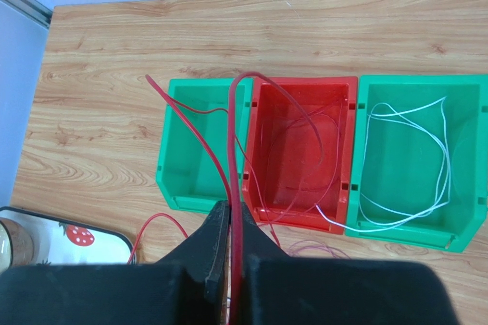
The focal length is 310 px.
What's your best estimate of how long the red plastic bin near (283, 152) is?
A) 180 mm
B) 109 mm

A

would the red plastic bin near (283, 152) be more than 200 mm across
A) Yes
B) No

B

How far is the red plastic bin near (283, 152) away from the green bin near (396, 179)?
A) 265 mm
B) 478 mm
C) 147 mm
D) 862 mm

C

